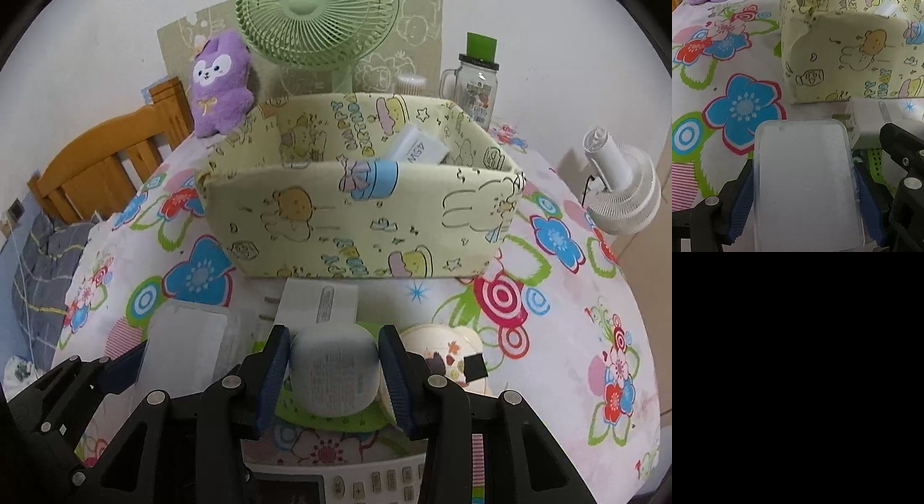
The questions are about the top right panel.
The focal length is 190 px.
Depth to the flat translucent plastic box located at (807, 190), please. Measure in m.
about 0.10 meters
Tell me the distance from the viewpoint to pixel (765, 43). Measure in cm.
about 25 centimeters
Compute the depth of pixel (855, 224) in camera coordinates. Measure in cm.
about 9 centimeters
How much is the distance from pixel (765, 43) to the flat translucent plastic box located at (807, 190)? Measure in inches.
about 9 inches
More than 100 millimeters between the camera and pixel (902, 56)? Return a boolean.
true
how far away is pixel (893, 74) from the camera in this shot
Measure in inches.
about 6 inches
